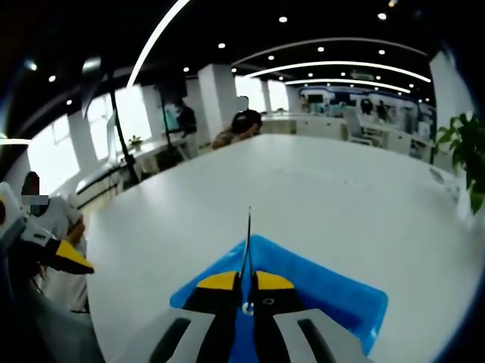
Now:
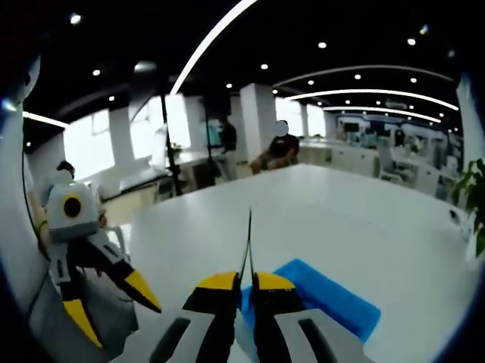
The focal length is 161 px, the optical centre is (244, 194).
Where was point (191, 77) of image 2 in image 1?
[146, 66]
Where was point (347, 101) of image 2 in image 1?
[310, 74]
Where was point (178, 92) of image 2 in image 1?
[135, 83]
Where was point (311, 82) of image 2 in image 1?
[271, 58]
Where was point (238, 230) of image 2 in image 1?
[192, 210]
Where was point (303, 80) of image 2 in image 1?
[263, 56]
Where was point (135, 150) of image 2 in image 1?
[97, 151]
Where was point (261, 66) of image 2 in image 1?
[218, 46]
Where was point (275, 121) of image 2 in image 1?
[235, 98]
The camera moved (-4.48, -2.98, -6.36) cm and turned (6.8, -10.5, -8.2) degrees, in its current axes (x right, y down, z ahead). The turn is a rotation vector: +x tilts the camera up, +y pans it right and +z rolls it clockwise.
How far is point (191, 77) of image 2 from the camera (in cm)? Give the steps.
Same point in image 1: (146, 66)
Lens distortion: too large to triangulate
Estimated depth ≈ 293.5 cm
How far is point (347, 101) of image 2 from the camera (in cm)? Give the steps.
Same point in image 1: (310, 74)
Lens distortion: too large to triangulate
Estimated depth ≈ 427.1 cm
